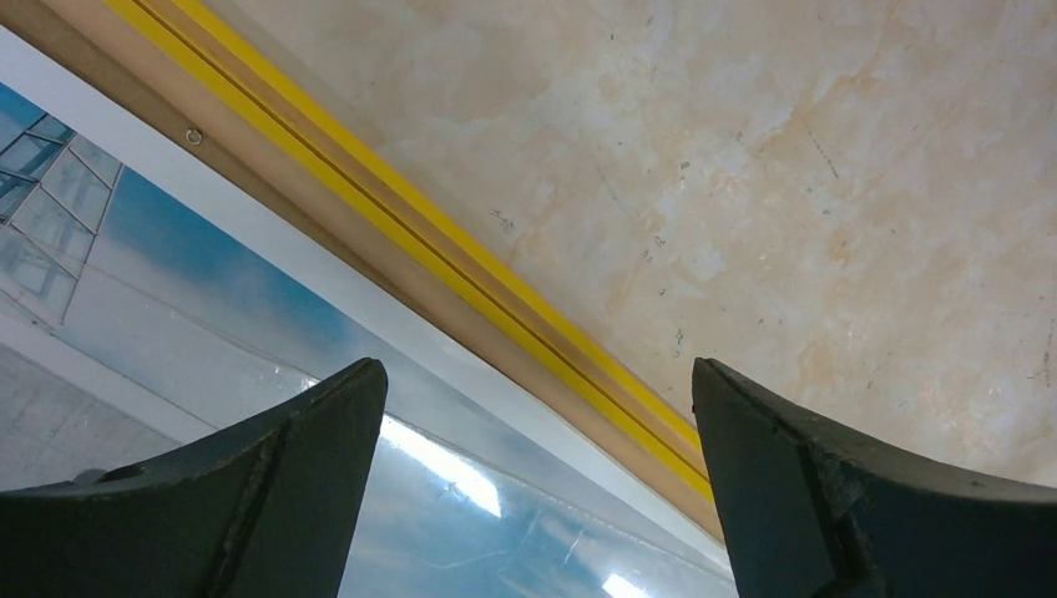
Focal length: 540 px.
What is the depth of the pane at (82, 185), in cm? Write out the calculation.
Real size ≈ 1.3 cm
Endpoints: (66, 206), (92, 174)
Size in pixels = √((92 − 66)² + (206 − 174)²) = 41 px
Depth = focal length × real size / size in pixels = 540 × 1.3 / 41 = 17.1 cm
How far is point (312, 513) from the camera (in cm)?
10.0
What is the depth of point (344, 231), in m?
0.179
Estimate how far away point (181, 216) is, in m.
0.170
